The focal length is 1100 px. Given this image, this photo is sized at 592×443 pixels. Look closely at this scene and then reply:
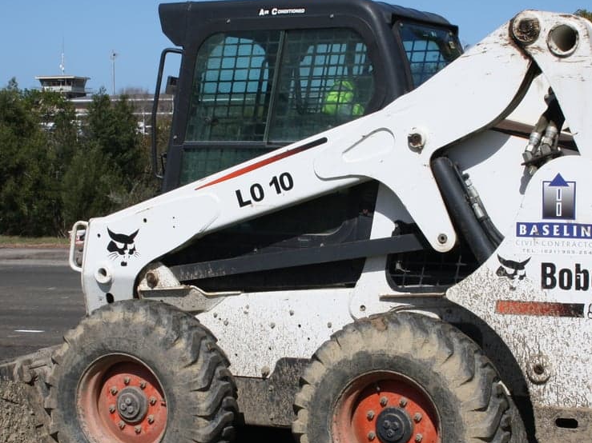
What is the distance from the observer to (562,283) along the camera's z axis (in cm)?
485

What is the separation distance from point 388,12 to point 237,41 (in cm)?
88

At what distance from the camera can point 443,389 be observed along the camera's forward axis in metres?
4.89

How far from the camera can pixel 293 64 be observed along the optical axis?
5.90m

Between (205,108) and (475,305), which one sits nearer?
(475,305)

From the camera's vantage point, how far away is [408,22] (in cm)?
592

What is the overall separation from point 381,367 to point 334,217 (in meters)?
0.98

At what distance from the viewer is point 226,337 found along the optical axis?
5.88 meters

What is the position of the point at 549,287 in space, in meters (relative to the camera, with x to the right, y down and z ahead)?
(1.13, 0.29, 4.89)

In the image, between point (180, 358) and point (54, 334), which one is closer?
point (180, 358)

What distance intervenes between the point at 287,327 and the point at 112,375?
3.21 feet

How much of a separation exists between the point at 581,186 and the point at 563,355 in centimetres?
76

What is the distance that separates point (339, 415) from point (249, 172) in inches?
53.1

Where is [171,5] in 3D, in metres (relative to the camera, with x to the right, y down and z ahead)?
(-0.71, -1.22, 6.24)

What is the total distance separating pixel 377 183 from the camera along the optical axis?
552cm

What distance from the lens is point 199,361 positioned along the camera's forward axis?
549 centimetres

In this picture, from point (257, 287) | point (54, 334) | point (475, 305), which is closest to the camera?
point (475, 305)

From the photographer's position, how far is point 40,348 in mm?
10957

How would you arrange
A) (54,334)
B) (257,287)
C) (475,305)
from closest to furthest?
(475,305)
(257,287)
(54,334)

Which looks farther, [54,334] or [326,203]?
[54,334]

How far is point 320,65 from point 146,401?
198cm

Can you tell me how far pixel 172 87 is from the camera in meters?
6.23

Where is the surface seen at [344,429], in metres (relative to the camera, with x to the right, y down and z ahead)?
(0.23, 0.98, 5.19)
